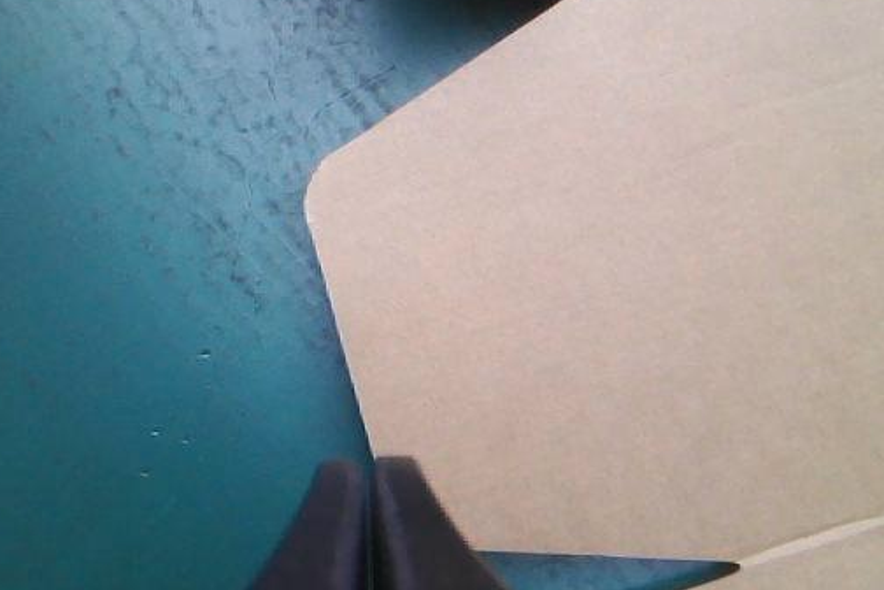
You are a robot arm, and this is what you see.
The brown cardboard box near (623, 260) sits 182mm from the gripper's fingertips.
